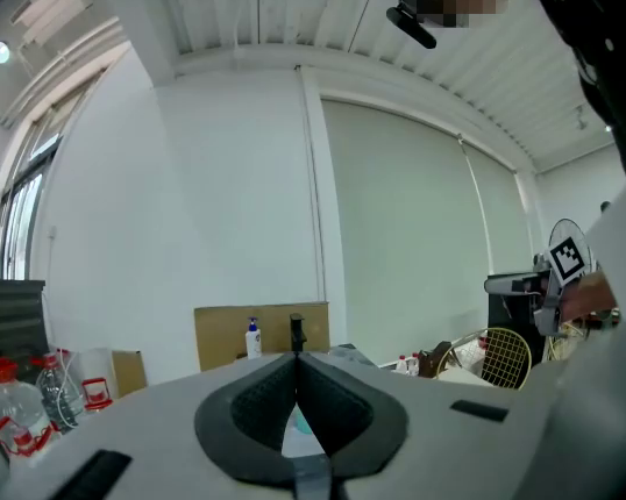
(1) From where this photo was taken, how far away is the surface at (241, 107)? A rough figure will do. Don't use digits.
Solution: Ninety centimetres
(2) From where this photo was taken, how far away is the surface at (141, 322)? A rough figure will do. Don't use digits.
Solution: Fifty-nine centimetres
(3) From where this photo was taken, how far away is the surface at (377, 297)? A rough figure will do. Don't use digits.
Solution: One hundred eight centimetres
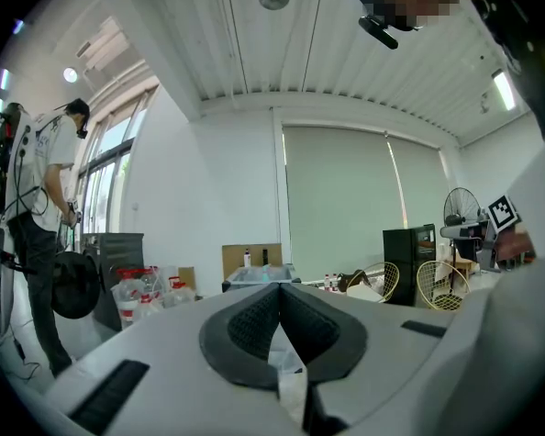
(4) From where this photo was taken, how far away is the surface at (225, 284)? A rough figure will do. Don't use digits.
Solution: Eighty-four centimetres
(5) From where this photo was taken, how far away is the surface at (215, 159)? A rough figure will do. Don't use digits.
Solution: One hundred fifty centimetres
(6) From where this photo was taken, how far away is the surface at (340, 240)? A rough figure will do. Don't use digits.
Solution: One hundred fifty-eight centimetres
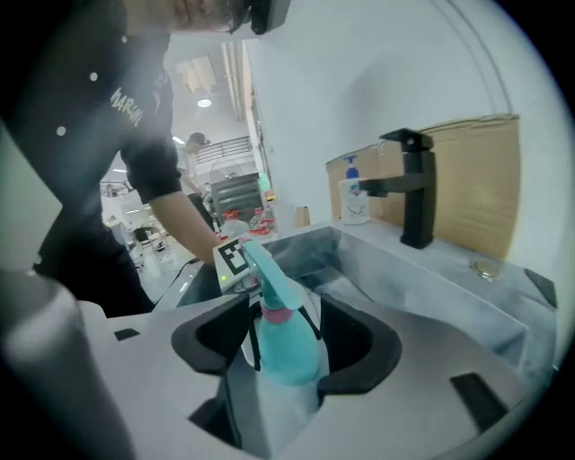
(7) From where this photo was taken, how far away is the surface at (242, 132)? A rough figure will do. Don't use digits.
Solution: Four hundred sixty-eight centimetres
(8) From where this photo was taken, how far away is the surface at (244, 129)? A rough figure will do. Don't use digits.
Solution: Four hundred sixty-eight centimetres
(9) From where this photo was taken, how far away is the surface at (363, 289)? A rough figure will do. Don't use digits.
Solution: Twenty-seven centimetres
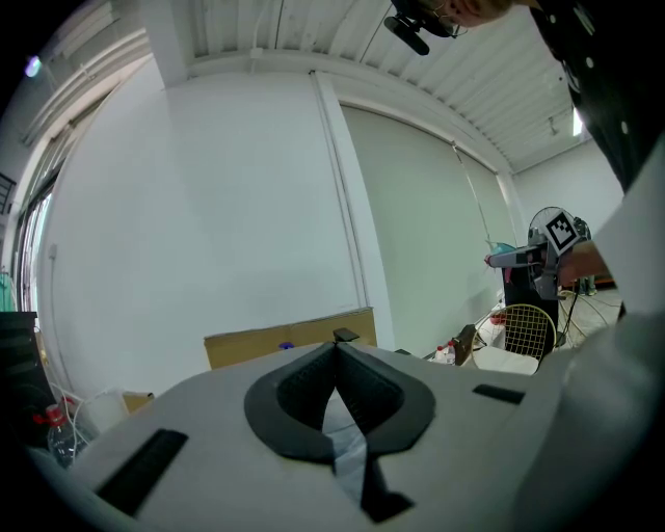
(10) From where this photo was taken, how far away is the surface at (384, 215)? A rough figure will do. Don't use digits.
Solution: Ninety-three centimetres
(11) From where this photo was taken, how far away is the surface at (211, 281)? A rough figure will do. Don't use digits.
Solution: Forty-seven centimetres
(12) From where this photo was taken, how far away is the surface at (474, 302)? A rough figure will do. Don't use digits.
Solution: One hundred sixteen centimetres
